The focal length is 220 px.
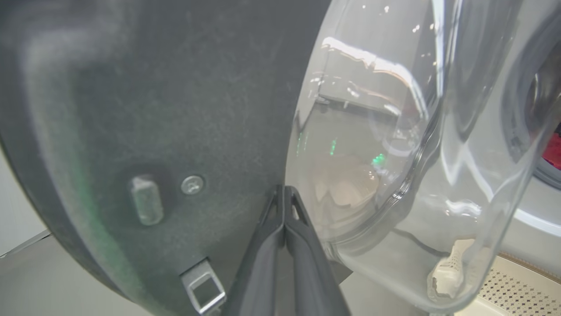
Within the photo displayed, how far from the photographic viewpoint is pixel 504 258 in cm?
35.9

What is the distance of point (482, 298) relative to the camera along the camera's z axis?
40.7 cm

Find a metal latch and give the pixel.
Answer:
[204, 287]
